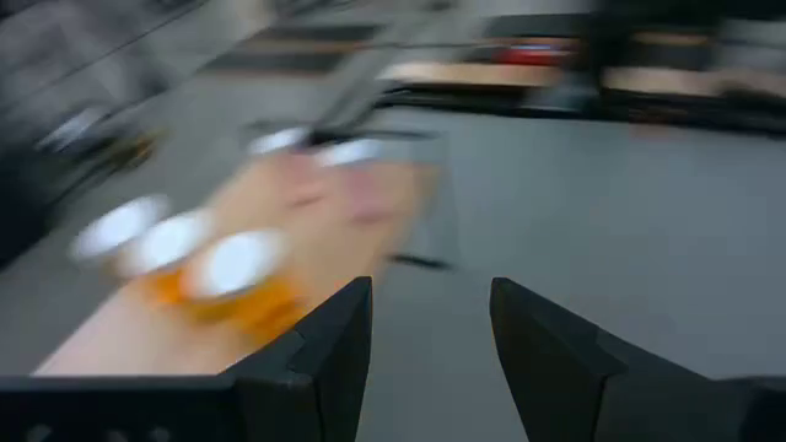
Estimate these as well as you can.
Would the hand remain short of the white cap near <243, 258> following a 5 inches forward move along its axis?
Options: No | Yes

No

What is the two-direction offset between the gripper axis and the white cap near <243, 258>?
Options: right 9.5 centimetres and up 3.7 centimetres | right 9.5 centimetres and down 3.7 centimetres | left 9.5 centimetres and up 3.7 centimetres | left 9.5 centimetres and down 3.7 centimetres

left 9.5 centimetres and down 3.7 centimetres

